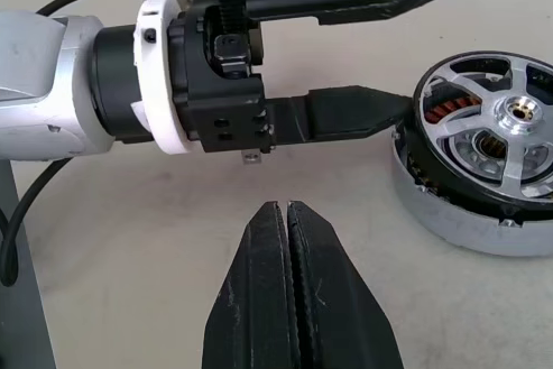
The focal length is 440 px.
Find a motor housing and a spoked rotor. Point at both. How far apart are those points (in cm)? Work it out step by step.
Motor housing: at (466, 217), depth ~ 17.6 cm
Spoked rotor: at (513, 117), depth ~ 18.4 cm
Gap across the image ~ 4.7 cm
Depth gap = 18.4 - 17.6 = 0.8 cm
Total distance = sqrt(gap across the image**2 + depth gap**2) = sqrt(4.7**2 + 0.8**2) = 4.8 cm
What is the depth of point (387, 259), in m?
0.20
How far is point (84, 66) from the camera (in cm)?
17.2
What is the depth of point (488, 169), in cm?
18.0
